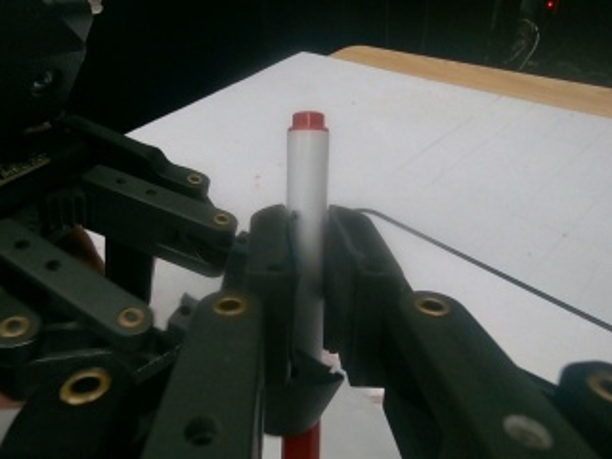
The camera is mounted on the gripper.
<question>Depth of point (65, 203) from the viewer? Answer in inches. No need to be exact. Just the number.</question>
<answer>5</answer>
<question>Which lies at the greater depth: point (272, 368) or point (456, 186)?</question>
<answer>point (456, 186)</answer>
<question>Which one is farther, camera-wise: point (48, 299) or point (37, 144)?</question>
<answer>point (37, 144)</answer>
